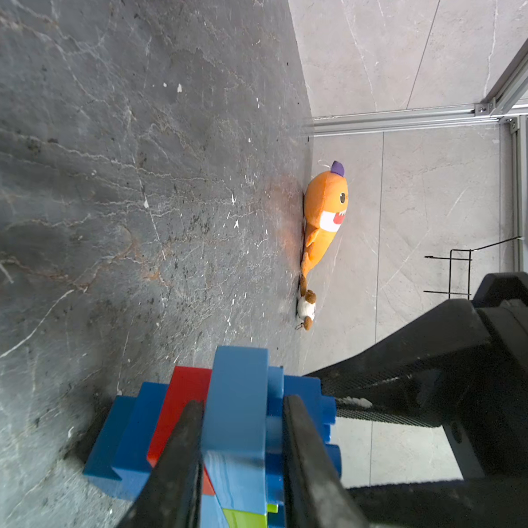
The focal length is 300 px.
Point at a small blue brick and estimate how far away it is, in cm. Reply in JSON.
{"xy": [100, 473], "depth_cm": 12.3}
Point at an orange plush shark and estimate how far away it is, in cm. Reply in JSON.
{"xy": [325, 203], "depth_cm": 62.2}
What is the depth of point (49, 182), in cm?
11.2
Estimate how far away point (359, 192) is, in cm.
78.3
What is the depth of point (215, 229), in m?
0.25
